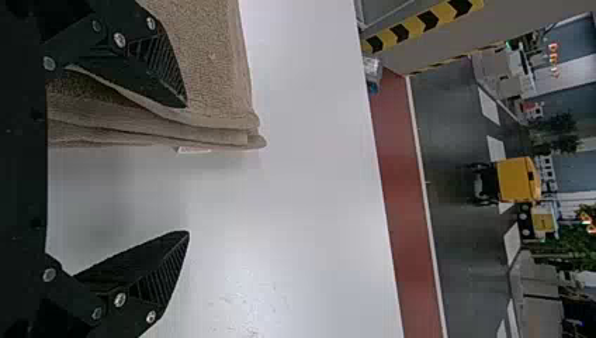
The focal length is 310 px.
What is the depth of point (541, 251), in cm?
686.6
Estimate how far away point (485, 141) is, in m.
5.704
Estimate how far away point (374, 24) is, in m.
2.134
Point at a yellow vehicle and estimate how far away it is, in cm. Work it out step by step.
Location: (508, 179)
Opposite edges: (502, 161), (508, 201)
Size in pixels = sqrt((508 - 502)**2 + (201 - 161)**2) = 40 px
Real size ~ 53.2 cm
Distance from the camera = focal length * real size / size in pixels = 310 * 53.2 / 40 = 412.3 cm
